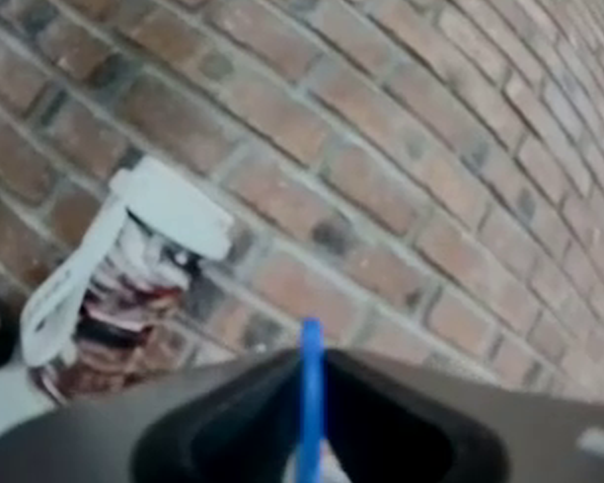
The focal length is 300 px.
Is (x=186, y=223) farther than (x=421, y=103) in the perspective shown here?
No

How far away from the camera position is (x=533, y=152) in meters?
0.31

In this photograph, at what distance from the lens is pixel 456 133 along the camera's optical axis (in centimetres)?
28.5

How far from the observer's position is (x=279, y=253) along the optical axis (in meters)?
0.26

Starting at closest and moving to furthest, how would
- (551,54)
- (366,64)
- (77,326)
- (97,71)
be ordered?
1. (77,326)
2. (97,71)
3. (366,64)
4. (551,54)

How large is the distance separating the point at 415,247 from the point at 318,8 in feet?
0.85

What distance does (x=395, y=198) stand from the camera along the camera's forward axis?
0.906 ft

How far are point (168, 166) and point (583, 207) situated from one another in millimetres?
554

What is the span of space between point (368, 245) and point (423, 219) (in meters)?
0.07

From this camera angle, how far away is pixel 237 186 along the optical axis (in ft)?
0.80

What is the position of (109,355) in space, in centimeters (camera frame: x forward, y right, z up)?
(16.4, -11.8, -7.3)

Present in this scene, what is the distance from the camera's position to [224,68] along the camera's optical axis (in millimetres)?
229

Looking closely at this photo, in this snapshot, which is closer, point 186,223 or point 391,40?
point 186,223

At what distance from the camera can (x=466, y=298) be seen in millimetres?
308

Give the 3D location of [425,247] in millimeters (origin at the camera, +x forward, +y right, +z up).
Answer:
(289, 125, -8)

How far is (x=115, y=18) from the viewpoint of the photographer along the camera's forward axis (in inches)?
7.91

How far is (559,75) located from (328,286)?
46.5 cm

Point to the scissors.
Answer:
(306, 411)
